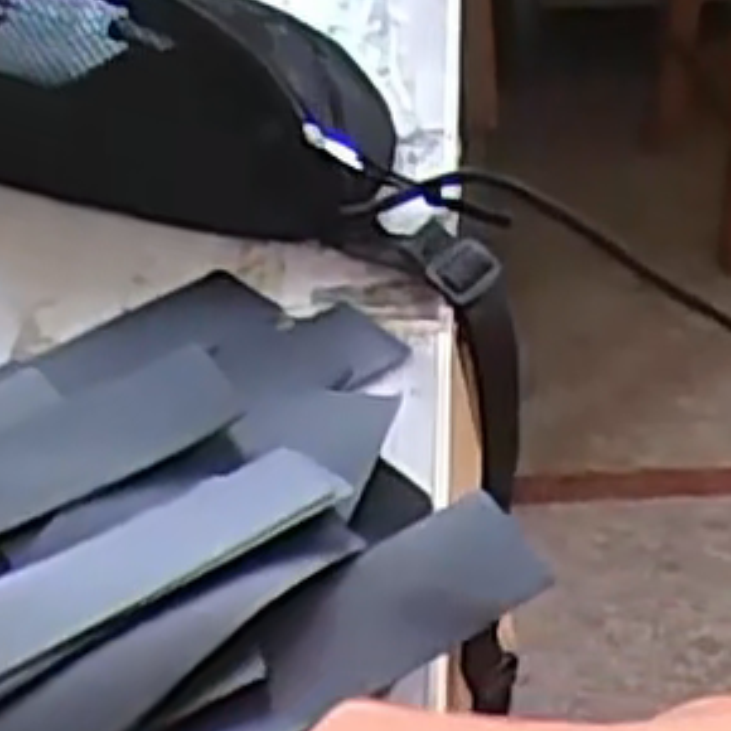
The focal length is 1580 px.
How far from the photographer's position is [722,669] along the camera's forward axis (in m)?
1.436

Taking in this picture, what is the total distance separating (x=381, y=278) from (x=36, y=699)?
22.8cm

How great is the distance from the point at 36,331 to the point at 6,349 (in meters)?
0.013

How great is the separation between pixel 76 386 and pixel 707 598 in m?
1.036

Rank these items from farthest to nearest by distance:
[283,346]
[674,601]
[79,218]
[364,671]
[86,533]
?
[674,601] → [79,218] → [283,346] → [86,533] → [364,671]

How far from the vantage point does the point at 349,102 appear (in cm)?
68.2

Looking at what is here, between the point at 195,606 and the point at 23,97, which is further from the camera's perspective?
the point at 23,97

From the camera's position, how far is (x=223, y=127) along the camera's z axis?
63.2cm

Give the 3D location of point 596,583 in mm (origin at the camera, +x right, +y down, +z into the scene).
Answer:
(217, 204, 1485)

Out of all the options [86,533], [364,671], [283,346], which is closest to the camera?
[364,671]

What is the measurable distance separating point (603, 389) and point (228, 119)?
44.17 inches

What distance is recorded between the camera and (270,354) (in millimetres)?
575

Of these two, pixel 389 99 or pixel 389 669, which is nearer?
pixel 389 669

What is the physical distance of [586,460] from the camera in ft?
5.292

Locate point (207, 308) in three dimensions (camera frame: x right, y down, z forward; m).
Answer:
(-0.060, -0.022, 0.606)

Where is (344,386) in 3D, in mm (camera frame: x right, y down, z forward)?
(-8, 7, 563)

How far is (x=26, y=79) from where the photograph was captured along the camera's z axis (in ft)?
2.299

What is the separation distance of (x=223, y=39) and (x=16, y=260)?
0.404 ft

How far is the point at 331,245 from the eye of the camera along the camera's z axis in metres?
0.628

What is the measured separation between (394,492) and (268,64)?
20.2 cm

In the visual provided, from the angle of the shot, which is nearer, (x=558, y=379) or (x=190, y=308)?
(x=190, y=308)

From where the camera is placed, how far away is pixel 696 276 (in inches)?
69.42

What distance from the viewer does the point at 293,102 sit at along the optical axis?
62.6 centimetres
